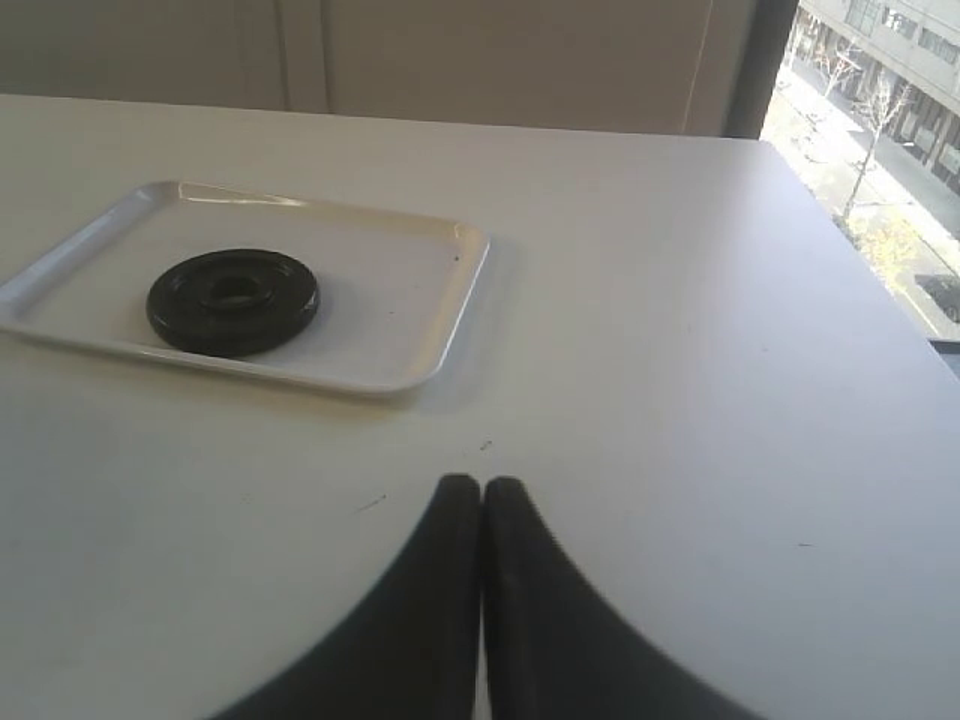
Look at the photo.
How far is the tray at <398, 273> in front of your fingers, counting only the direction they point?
34.3 cm
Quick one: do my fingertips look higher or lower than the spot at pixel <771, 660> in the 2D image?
Higher
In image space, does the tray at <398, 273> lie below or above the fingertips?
Above
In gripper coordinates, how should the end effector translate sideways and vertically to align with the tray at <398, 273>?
Left 4.6 cm and down 5.7 cm
